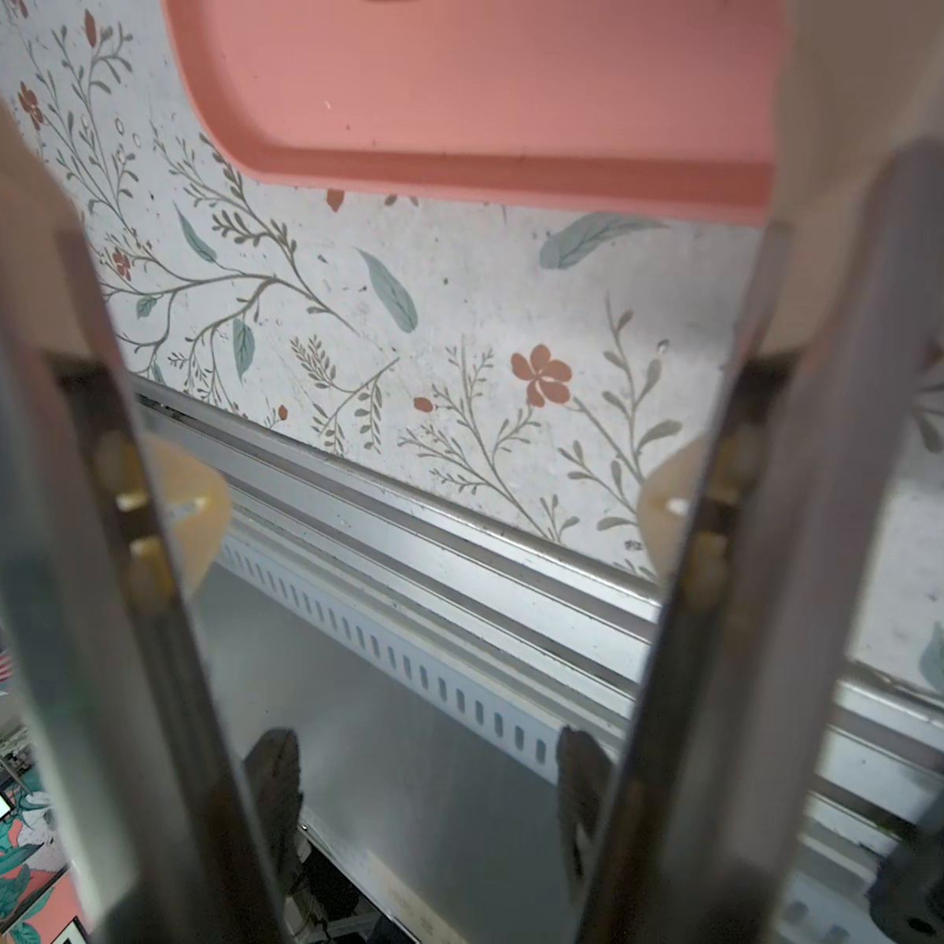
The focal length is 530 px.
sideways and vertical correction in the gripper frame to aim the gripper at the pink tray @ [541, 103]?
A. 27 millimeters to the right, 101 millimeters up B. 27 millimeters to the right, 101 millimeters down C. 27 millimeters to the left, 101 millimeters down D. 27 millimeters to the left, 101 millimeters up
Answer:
A
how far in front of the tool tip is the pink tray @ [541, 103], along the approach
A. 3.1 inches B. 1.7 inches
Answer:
A
